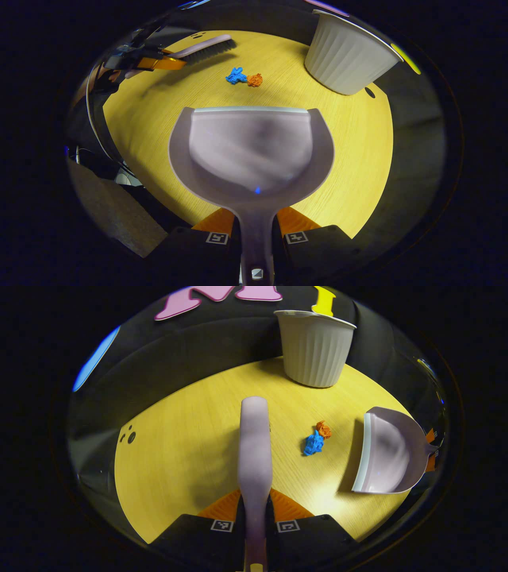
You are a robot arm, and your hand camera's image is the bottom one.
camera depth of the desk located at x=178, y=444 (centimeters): 22.1
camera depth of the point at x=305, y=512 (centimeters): 8.3
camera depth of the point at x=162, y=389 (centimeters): 29.7
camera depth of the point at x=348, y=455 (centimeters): 18.2
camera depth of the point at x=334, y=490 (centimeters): 15.5
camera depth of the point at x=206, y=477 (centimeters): 18.4
